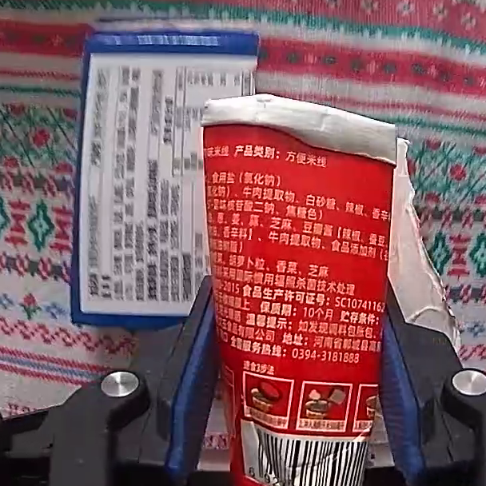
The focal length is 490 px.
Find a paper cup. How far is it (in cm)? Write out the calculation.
Pixel: (298, 180)
Edges: (216, 306), (382, 318)
Size in pixels = √((382 − 216)² + (318 − 306)²) = 166 px
Real size ≈ 3.4 cm
Distance = focal length × real size / size in pixels = 490 × 3.4 / 166 = 10.0 cm
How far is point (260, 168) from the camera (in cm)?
9.3
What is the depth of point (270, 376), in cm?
9.2
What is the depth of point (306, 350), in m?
0.091
